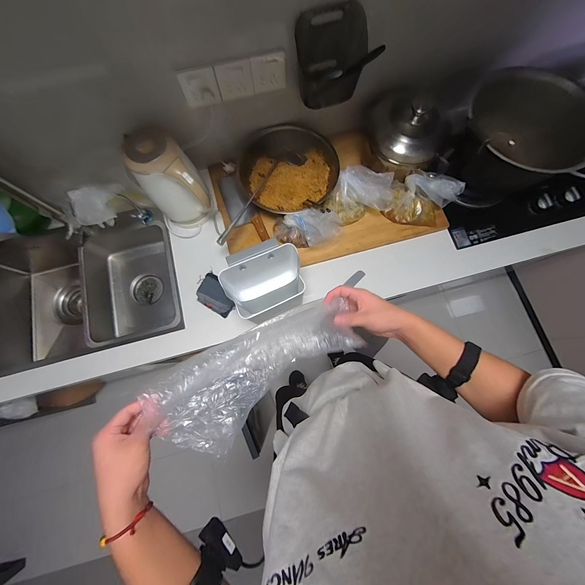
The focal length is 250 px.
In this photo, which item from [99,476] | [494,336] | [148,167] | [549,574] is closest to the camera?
[549,574]

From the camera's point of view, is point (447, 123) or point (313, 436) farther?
point (447, 123)

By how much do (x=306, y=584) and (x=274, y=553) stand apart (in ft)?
0.135

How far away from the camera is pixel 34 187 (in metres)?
0.700

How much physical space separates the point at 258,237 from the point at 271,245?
0.217 metres

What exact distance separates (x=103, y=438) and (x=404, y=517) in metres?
0.363

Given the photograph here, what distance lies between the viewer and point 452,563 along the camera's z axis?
16.0cm

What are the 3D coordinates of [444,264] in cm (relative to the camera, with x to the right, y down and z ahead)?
(69.6, -13.0, 114.6)

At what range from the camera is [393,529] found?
0.202 metres

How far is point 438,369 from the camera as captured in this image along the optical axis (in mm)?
425

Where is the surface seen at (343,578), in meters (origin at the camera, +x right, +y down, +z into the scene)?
(0.038, 0.215, 0.188)

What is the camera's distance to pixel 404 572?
0.573ft

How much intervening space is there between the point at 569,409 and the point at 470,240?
2.292 feet

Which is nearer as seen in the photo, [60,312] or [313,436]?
[313,436]

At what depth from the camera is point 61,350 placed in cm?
100.2

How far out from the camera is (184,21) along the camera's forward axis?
3.048 ft

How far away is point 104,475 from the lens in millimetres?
316

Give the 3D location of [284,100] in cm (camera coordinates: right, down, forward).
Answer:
(-2.4, -59.4, 77.8)

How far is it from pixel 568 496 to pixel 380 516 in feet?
0.442

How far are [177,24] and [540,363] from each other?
100.02 inches

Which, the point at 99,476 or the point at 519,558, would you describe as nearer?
the point at 519,558

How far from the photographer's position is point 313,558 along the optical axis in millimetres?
214

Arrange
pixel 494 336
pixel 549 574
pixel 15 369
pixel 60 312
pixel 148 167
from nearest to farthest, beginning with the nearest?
pixel 549 574 → pixel 148 167 → pixel 15 369 → pixel 60 312 → pixel 494 336
